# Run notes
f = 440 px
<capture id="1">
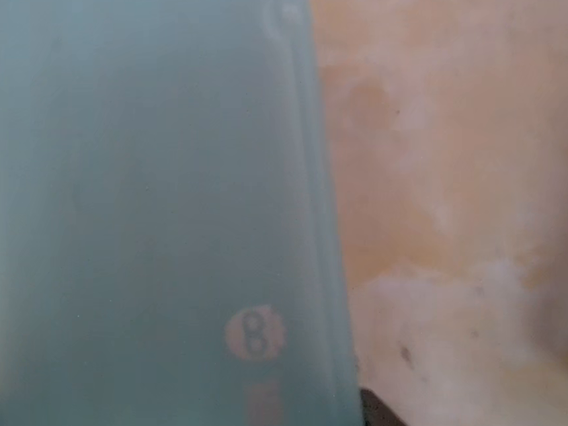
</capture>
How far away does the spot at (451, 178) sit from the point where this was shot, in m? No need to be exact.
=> 0.11
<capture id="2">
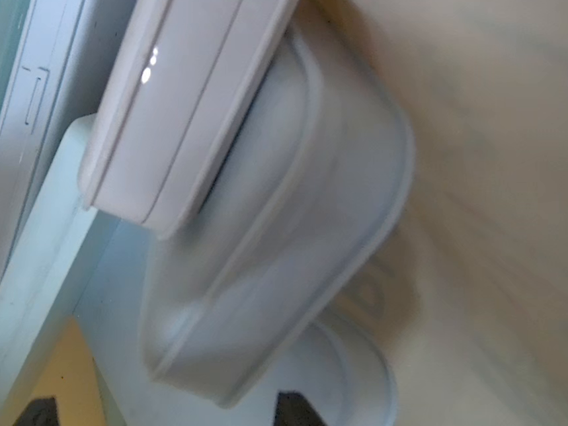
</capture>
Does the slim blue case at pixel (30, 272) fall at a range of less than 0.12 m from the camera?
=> No.
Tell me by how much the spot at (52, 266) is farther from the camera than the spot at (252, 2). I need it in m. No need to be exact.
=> 0.06
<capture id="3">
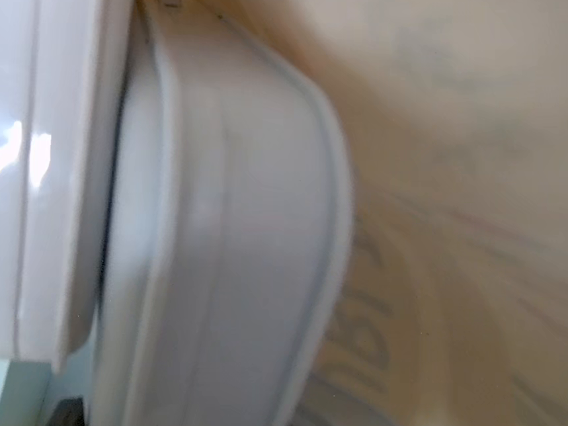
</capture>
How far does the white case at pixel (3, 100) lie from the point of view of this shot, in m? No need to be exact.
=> 0.05
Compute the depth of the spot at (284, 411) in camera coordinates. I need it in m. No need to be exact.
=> 0.07
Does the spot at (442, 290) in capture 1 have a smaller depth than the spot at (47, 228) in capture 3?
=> No.
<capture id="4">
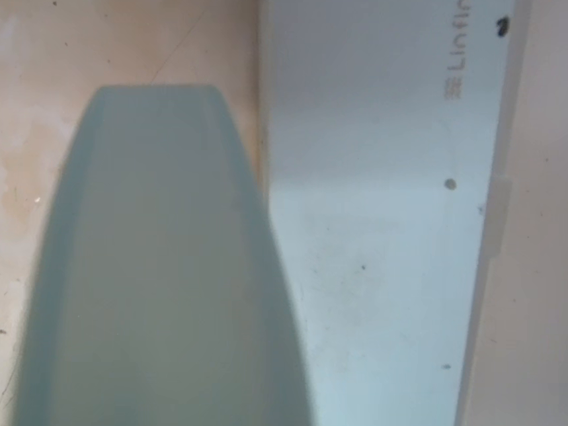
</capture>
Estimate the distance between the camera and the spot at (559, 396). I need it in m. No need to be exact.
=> 0.18
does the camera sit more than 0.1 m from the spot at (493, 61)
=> Yes.
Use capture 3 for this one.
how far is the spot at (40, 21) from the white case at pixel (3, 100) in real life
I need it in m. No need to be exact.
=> 0.01
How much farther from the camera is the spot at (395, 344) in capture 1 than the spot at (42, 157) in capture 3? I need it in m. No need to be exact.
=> 0.05
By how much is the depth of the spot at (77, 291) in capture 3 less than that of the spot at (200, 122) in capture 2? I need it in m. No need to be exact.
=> 0.04
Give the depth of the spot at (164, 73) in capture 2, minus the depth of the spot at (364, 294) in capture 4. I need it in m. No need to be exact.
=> -0.05
